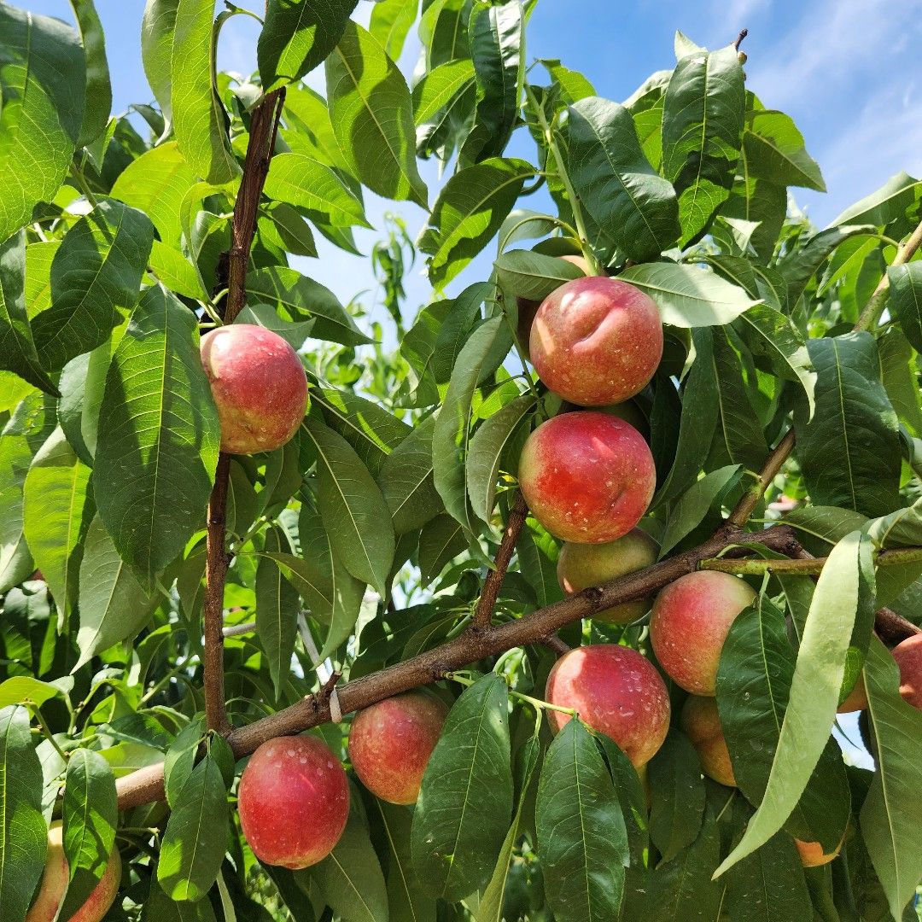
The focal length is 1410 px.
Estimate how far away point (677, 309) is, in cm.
72.3
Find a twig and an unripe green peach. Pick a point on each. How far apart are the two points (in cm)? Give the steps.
Twig: pixel (502, 563), depth ≈ 76.0 cm
Unripe green peach: pixel (608, 569), depth ≈ 79.6 cm
Offset in the image plane ≈ 6.1 cm
Depth offset = 79.6 - 76.0 = 3.6 cm
Straight-line distance = sqrt(offset in the image plane^2 + depth offset^2) = sqrt(6.1^2 + 3.6^2) = 7.1 cm
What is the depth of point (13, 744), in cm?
74.7
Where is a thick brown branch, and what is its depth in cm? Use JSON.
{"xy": [463, 655], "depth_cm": 77.3}
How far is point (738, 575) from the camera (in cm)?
76.0
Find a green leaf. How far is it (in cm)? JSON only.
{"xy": [814, 687], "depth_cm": 61.3}
